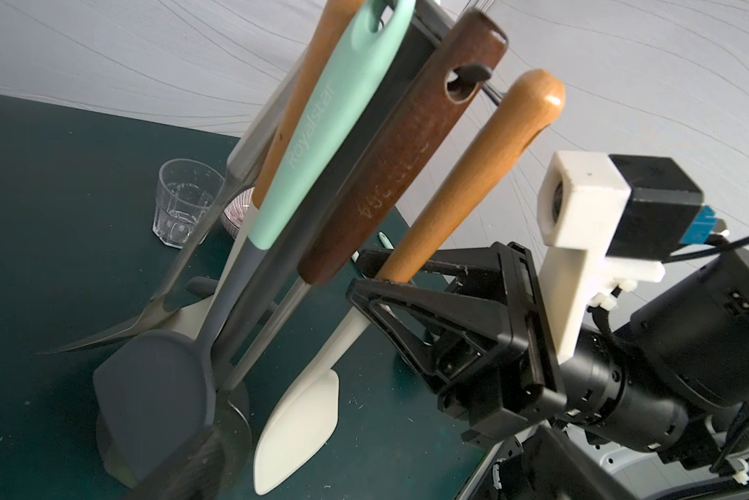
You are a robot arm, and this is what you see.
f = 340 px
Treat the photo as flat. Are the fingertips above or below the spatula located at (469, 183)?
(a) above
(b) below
b
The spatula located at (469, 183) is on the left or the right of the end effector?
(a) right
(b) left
a
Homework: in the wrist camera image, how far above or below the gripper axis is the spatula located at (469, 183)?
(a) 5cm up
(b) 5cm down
a
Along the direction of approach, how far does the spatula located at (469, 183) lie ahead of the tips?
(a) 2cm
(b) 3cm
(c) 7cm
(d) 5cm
c
